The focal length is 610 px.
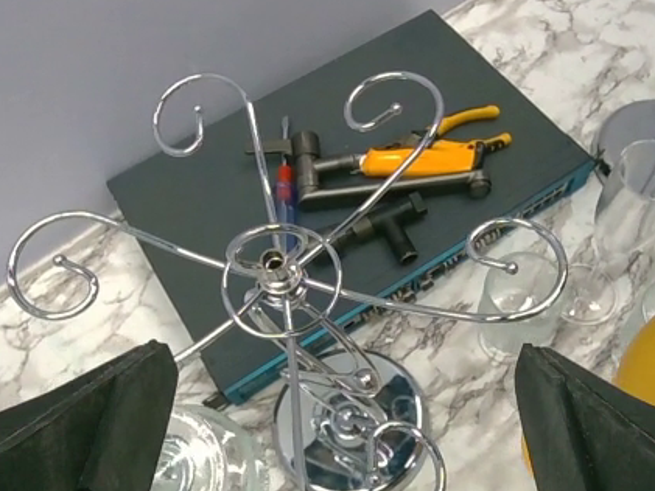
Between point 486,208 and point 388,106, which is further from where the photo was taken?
point 388,106

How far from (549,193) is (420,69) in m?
0.213

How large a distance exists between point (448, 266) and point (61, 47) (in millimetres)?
410

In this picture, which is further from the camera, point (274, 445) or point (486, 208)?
point (486, 208)

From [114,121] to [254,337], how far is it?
27.1 centimetres

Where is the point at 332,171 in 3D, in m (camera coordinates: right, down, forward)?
(0.006, -0.076, 0.641)

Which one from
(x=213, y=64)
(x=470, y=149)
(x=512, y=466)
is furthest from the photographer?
(x=213, y=64)

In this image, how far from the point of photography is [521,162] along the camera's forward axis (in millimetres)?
634

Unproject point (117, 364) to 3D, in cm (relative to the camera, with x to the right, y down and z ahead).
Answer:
(-4.3, 2.4, 12.6)

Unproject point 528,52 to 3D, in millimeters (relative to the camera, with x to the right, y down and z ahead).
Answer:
(254, -245, 769)

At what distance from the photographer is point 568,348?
0.574 meters

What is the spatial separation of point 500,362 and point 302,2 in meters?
0.438

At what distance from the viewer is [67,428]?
97 mm

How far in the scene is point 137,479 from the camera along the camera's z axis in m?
0.124

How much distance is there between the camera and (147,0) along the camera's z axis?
1.912 feet

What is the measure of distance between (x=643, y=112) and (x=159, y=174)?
1.805ft

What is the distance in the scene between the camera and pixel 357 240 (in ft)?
1.977

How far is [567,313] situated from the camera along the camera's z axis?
59.3 centimetres

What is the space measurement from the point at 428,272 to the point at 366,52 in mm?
298

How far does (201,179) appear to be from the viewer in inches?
26.58

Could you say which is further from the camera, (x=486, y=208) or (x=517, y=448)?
(x=486, y=208)

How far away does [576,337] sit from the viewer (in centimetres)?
57.8

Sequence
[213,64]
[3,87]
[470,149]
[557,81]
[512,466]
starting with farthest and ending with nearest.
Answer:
[557,81] → [213,64] → [470,149] → [3,87] → [512,466]
